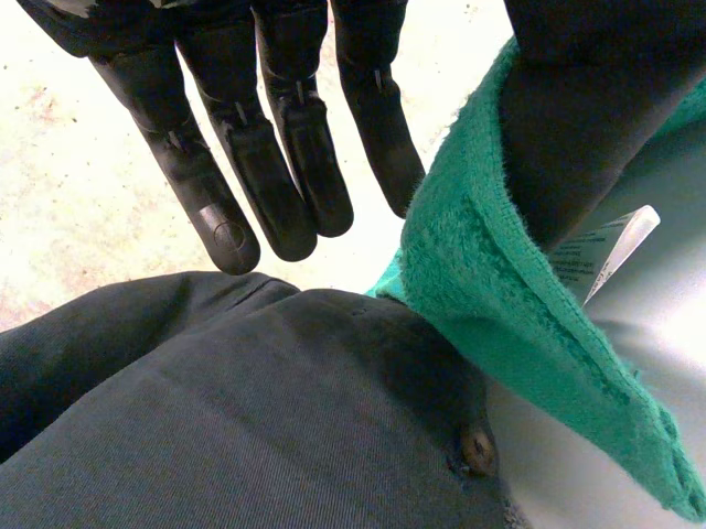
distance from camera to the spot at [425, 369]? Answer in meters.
0.140 meters
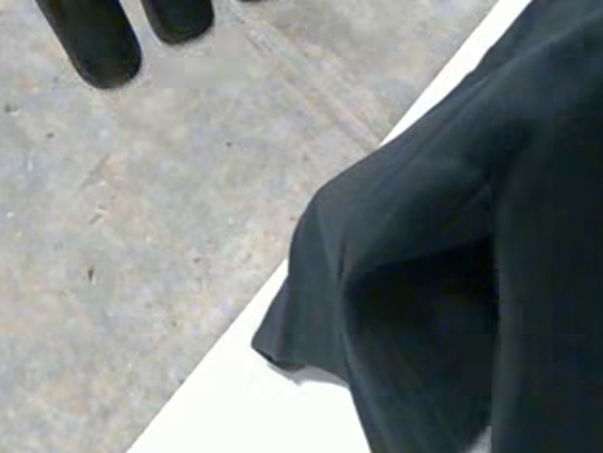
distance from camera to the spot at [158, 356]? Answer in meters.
0.546 meters
